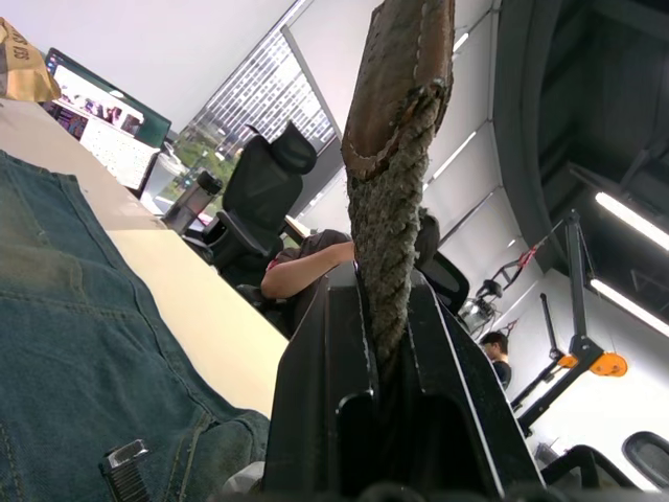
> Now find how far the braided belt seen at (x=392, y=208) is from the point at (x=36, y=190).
468mm.
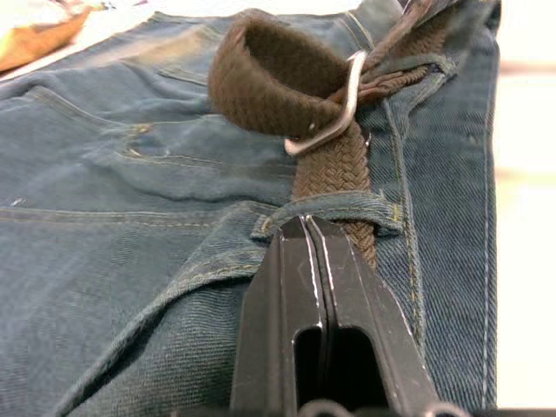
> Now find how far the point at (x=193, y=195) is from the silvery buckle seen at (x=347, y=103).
81mm.
